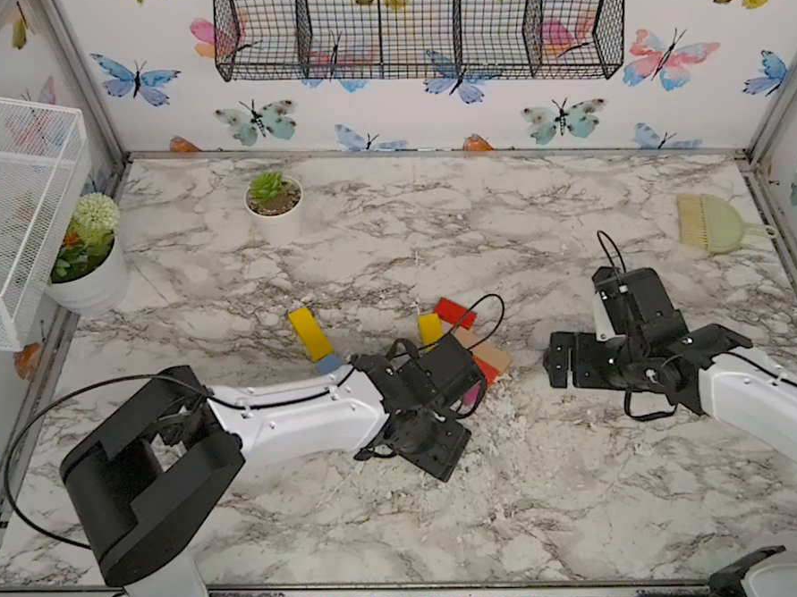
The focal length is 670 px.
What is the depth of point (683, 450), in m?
0.89
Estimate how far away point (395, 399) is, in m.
0.64
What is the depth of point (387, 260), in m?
1.09
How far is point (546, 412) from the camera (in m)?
0.93
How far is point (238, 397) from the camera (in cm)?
51.4
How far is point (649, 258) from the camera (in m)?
1.09
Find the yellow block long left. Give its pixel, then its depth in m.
(319, 348), 0.983 m
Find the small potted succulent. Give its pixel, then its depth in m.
(274, 198), 1.058 m
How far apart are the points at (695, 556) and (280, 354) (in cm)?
59.6
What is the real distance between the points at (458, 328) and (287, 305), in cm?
26.4
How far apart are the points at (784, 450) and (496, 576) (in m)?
0.40
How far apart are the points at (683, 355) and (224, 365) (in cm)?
63.0
